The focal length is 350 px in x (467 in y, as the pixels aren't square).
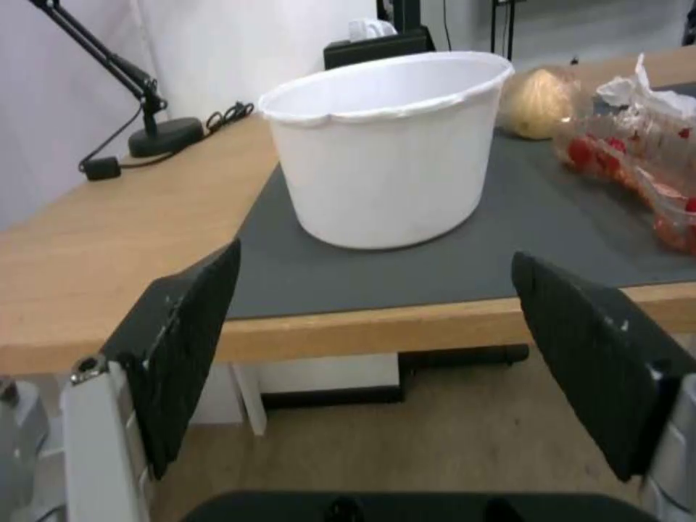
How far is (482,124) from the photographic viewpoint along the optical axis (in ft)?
0.87

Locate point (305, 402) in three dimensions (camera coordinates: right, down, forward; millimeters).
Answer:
(-138, 351, 1174)

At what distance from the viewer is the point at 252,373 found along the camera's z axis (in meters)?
1.10

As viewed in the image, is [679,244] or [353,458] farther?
[353,458]

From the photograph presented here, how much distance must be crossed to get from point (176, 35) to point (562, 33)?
114.70 inches

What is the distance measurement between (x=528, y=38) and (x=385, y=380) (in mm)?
2560

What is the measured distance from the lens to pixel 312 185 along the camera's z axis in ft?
0.92

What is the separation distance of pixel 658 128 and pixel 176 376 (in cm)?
43.4

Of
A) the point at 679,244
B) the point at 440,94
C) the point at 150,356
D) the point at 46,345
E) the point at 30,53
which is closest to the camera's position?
the point at 150,356

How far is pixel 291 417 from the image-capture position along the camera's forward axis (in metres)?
1.17

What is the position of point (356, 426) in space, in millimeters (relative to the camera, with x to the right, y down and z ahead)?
(29, 390, 1114)

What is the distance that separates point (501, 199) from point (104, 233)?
0.44m

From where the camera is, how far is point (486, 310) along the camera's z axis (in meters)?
0.23

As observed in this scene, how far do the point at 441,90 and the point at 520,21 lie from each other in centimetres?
284.2

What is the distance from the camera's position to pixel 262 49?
79.7 centimetres

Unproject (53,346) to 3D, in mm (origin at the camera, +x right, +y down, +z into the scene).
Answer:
(-234, 51, 279)

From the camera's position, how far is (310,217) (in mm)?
305

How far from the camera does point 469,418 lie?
108.5cm

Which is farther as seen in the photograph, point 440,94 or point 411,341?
point 440,94

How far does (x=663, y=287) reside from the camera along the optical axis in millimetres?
220

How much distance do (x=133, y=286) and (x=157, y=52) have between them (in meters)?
0.67

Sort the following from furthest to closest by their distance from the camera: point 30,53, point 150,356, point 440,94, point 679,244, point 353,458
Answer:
1. point 353,458
2. point 30,53
3. point 440,94
4. point 679,244
5. point 150,356

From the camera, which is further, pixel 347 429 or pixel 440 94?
pixel 347 429
